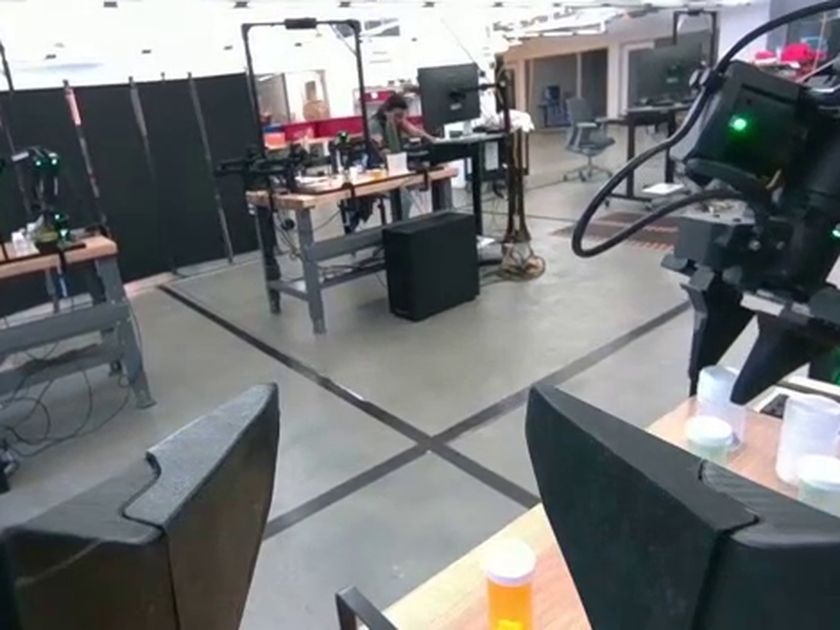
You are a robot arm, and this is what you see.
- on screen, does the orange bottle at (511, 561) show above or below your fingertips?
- below
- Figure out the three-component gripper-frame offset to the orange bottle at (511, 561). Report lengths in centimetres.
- right by 6.6 cm; down by 16.4 cm; forward by 13.7 cm
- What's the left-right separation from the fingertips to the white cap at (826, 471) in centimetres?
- right by 25.4 cm
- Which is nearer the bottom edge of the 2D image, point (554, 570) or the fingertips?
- point (554, 570)
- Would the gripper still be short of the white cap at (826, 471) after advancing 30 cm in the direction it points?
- no
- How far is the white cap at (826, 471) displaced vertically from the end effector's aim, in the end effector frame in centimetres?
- down by 14.1 cm
